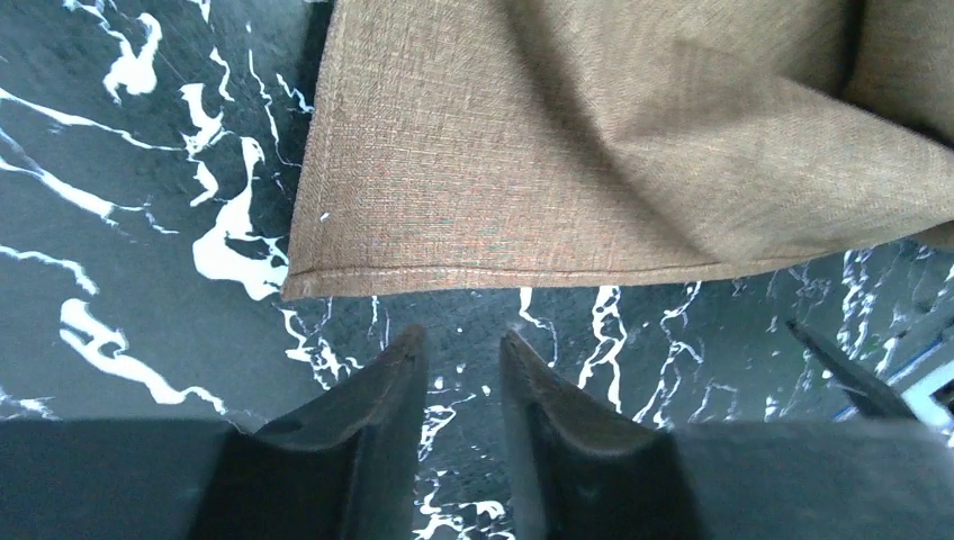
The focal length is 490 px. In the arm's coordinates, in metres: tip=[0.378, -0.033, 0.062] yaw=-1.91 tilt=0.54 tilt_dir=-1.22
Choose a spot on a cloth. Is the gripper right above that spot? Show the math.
Cloth: pixel (561, 143)
Spot straight below the gripper: (408, 261)
Error right in the image: about 0.065 m
Error up in the image: about 0.038 m
Image right, in the arm's axes = (cos(yaw), sin(yaw)) = (cos(-1.91), sin(-1.91)) = (-0.333, -0.943)
Image up, in the arm's axes = (-sin(yaw), cos(yaw)) = (0.943, -0.333)
Move = error right * image right + error up * image up = 0.065 * (-0.333, -0.943) + 0.038 * (0.943, -0.333) = (0.014, -0.074) m
Target = tip + move = (0.378, -0.033) + (0.014, -0.074) = (0.392, -0.107) m
Length of the move = sqrt(0.014^2 + (-0.074)^2) = 0.075 m
Lined up (within 0.02 m)? 0.075 >= 0.02, so no
